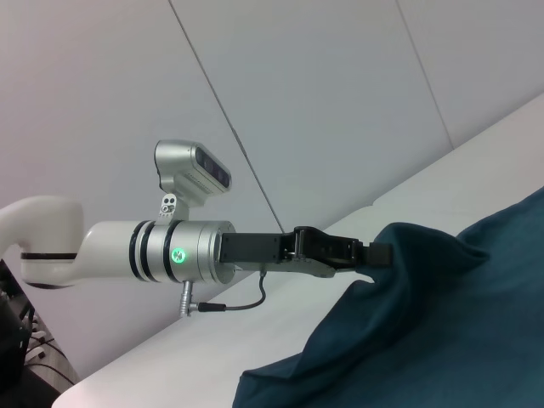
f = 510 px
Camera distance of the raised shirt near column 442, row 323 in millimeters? 475
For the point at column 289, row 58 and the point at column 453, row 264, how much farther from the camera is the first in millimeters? 338
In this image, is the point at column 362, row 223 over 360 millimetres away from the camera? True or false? true
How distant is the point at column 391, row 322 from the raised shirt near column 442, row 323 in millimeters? 47
